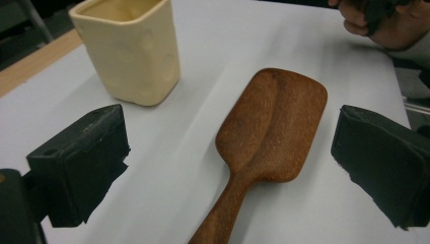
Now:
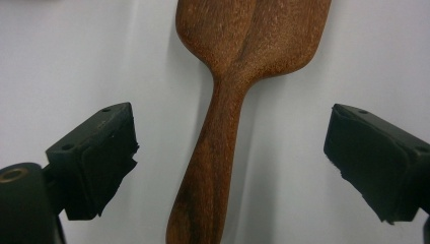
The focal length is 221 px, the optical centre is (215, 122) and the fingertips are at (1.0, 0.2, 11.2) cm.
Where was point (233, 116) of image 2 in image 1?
[238, 200]
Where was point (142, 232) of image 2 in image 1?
out of view
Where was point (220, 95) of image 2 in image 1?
[232, 184]
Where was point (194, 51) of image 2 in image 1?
[222, 155]
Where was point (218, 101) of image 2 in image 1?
[230, 187]
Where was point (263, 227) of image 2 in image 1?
out of view
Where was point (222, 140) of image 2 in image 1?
[226, 214]
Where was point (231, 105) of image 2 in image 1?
[238, 192]
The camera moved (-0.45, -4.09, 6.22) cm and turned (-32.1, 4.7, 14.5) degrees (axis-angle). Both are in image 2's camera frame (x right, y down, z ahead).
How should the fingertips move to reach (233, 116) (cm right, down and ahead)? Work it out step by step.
Same point in image 1: (238, 200)
Lens distortion: small
Without the rotation = (238, 200) rotated by (32.1, -4.7, -14.5) degrees = (222, 68)
Disparity in y = 68 - 116 = -48 px
Pixels from centre = 68 - 122 = -54 px
Depth = (focal length × move down - pixels from centre × move ahead) / disparity = (221 × (-4.09) - (-54) × 6.22) / (-48) = (-903.89 - (-335.88)) / (-48) = -568.01 / (-48) = 11.8 cm
Right of the camera = (x - centre x) × depth / focal length = (233 - 215) × 11.8 / 221 = 1.0 cm
Down from the camera = (y - centre y) × depth / focal length = (116 - 122) × 11.8 / 221 = -0.3 cm
From the fingertips = (right, down, depth) - fingertips = (1.0, -0.3, 11.8) - (1.0, 0.2, 11.2) = (0.0, -0.5, 0.6) cm
Would the fingertips close on that exact spot? maybe
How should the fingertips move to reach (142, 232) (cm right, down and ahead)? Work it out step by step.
Same point in image 1: out of view, so can't triangulate
Depth by eye ≈ 13.8 cm
Right of the camera = (x - centre x) × depth / focal length = (142 - 215) × 13.8 / 221 = -4.6 cm
Down from the camera = (y - centre y) × depth / focal length = (232 - 122) × 13.8 / 221 = 6.9 cm
From the fingertips = (right, down, depth) - fingertips = (-4.6, 6.9, 13.8) - (1.0, 0.2, 11.2) = (-5.6, 6.7, 2.6) cm
Would the fingertips close on that exact spot? no
